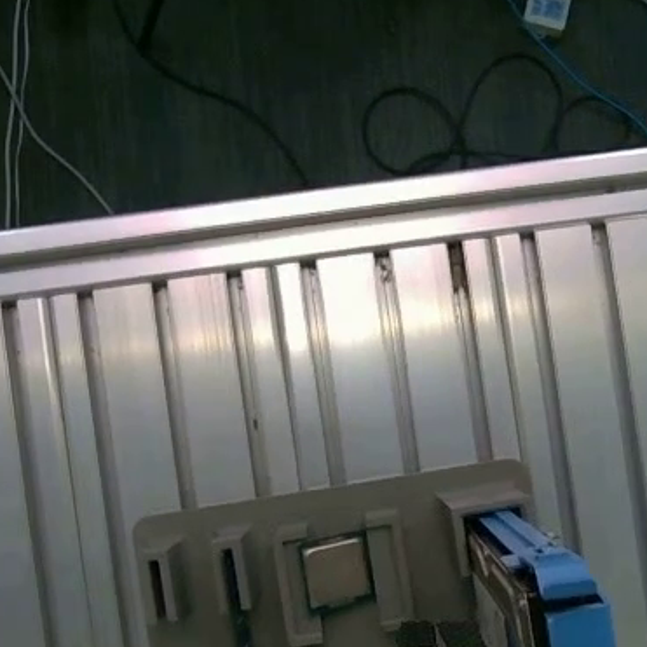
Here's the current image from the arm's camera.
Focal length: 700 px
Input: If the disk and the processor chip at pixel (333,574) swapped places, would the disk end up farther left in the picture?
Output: yes
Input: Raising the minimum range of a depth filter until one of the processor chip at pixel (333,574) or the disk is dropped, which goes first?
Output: the disk
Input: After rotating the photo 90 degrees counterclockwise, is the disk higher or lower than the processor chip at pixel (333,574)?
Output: higher
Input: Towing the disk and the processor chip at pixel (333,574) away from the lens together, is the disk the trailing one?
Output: yes
